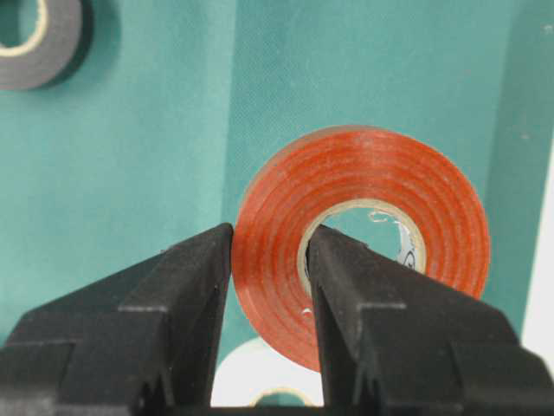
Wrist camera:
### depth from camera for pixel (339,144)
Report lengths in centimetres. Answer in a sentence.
Pixel (339,144) has a depth from the camera of 14.8 centimetres.

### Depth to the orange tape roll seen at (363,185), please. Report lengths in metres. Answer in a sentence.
Measured from the camera, the orange tape roll seen at (363,185) is 0.150 metres away.

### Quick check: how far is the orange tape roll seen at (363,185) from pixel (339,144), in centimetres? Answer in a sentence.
From the orange tape roll seen at (363,185) to pixel (339,144) it is 1.3 centimetres.

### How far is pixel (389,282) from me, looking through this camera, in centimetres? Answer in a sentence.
Pixel (389,282) sits 10.0 centimetres from the camera.

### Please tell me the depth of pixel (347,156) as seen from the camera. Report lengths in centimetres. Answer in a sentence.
Pixel (347,156) sits 14.8 centimetres from the camera.

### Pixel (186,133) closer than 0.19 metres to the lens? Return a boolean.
False

